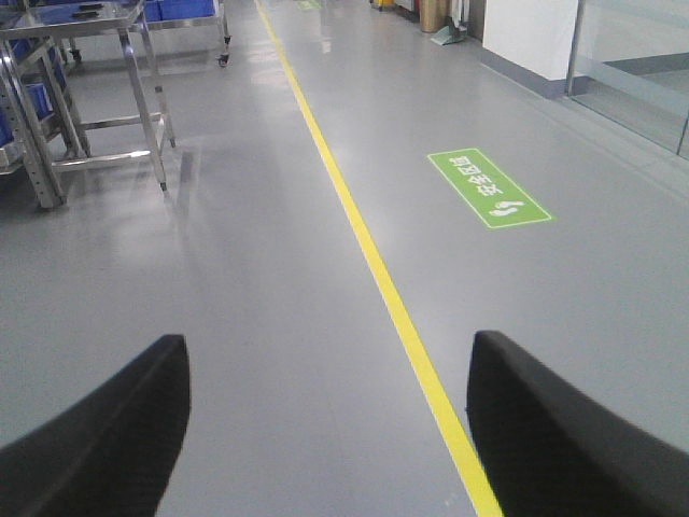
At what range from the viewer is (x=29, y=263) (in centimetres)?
203.5

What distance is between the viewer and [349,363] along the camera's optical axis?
1479 millimetres

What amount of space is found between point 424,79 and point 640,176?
1.795 metres

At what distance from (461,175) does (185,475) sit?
1.747 m

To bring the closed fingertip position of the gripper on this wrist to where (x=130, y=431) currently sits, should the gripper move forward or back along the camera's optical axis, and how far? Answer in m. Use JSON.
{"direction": "back", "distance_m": 0.034}

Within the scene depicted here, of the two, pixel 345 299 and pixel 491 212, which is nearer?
pixel 345 299

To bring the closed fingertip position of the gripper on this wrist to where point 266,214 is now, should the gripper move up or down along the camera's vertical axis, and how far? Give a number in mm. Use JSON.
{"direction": "up", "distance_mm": 115}

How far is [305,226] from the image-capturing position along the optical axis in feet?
6.990

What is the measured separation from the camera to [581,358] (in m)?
1.449

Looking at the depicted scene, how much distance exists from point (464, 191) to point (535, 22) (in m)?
1.643

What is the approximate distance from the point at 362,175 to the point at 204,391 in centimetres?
137.8

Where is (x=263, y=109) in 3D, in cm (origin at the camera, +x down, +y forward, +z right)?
(-81.2, 343.7, -45.0)

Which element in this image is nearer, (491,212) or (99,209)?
(491,212)

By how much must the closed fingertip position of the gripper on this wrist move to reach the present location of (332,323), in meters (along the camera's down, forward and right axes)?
(0.241, 1.502, -0.003)

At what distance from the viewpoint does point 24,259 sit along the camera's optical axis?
81.47 inches

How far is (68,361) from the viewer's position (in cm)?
156.1

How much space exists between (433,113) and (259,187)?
127.2 cm

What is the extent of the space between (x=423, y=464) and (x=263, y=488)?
0.359 meters

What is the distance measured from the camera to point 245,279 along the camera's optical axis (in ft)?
6.061

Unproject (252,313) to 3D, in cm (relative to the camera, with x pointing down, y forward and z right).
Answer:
(25.0, 168.7, -25.5)

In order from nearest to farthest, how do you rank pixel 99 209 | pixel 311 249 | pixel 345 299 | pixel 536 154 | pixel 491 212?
1. pixel 345 299
2. pixel 311 249
3. pixel 491 212
4. pixel 99 209
5. pixel 536 154

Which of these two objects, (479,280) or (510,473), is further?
(479,280)

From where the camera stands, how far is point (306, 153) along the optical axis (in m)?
2.771

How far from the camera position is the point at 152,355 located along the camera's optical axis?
10.2cm

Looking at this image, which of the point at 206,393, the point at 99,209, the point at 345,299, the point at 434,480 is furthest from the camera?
the point at 99,209

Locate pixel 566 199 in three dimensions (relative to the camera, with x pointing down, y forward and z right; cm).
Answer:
(-14.5, 219.8, 95.9)

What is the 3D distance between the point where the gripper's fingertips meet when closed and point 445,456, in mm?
1221
